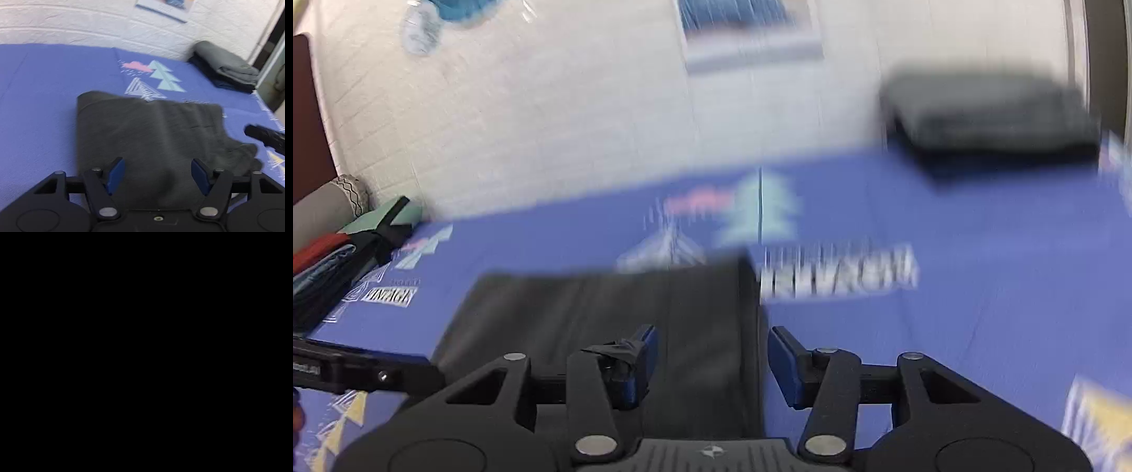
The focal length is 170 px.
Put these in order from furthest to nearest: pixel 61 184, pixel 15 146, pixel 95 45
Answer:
pixel 95 45
pixel 15 146
pixel 61 184

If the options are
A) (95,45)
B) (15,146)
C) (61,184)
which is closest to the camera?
(61,184)

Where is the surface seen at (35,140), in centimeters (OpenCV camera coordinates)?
(-14.7, 3.2, 19.9)

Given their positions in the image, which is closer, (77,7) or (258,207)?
(258,207)

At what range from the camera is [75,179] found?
0.303ft

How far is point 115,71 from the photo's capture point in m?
0.395

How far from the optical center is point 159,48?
604 mm

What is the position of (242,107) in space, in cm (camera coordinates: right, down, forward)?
(33.7, -3.1, 51.0)

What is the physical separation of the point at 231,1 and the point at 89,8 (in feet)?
1.773

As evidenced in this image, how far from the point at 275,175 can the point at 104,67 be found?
18.89 inches

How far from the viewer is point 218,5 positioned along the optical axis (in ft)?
1.697

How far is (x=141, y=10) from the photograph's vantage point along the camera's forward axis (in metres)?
0.481

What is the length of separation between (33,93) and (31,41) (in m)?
0.307

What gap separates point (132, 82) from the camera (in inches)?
15.06

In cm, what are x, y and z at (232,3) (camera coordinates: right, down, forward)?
(35.3, -46.4, 51.7)

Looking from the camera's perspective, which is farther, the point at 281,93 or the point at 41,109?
the point at 281,93

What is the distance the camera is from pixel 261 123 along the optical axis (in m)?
0.486

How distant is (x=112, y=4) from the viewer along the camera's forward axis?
17.33 inches

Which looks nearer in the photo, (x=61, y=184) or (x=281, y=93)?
(x=61, y=184)

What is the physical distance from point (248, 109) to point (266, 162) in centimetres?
25.1

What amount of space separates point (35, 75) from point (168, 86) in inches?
12.32

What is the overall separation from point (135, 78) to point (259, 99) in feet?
1.986

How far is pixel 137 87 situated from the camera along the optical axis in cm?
37.4
